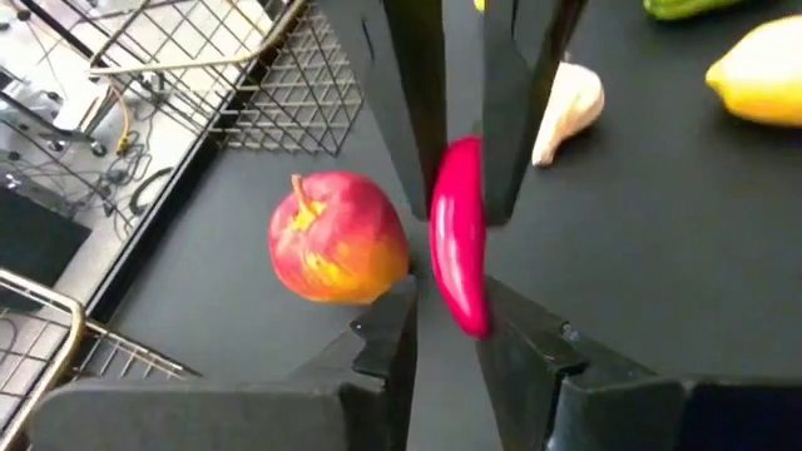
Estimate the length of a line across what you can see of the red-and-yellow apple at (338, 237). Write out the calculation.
Actual size: about 7.2 cm
Edges: (338, 172), (338, 301)
Size in the image = 301 - 172 = 129 px
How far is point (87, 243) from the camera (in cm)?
209.2
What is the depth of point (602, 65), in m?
0.30
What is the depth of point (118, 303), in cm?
36.5
